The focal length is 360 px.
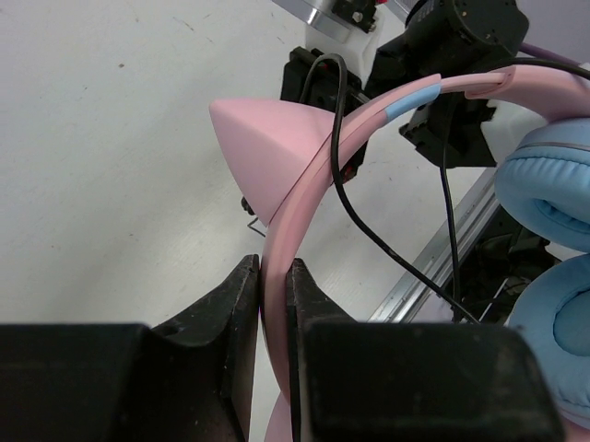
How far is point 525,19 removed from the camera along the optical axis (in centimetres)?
23.7

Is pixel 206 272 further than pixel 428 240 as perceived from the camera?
No

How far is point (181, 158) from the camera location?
1.562 feet

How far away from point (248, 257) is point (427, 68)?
207 millimetres

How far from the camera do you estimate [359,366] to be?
1.25 inches

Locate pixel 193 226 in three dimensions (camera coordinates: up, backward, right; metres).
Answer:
(-0.002, -0.465, -0.122)

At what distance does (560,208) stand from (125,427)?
182 mm

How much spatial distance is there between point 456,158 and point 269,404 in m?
0.355

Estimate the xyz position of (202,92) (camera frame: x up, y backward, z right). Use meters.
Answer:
(0.182, -0.498, -0.118)

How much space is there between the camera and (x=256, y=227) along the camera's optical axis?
0.482 metres

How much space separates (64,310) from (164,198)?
0.175m

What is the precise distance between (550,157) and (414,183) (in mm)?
410

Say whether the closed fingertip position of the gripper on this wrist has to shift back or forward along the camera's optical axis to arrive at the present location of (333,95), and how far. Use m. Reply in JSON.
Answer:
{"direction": "forward", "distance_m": 0.095}

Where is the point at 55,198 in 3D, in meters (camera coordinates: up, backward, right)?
(0.032, -0.436, -0.282)

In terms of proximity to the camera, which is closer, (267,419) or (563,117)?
(563,117)

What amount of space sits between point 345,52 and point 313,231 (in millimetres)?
292

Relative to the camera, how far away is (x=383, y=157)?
1.775 feet

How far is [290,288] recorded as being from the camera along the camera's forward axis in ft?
0.356

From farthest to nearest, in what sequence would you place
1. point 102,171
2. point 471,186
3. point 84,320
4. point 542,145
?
point 471,186
point 102,171
point 84,320
point 542,145

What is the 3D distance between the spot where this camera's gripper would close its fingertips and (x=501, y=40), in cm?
21.0

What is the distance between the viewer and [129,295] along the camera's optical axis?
435 millimetres

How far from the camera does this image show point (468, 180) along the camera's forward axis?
0.567 m

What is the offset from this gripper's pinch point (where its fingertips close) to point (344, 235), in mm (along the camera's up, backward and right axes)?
(2, -356, 84)

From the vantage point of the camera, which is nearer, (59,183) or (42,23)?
(59,183)

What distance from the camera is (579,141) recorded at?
0.448ft

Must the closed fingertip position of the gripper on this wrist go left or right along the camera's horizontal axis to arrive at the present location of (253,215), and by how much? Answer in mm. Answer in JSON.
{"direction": "left", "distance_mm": 40}

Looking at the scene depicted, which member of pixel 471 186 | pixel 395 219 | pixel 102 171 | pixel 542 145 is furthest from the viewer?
pixel 471 186
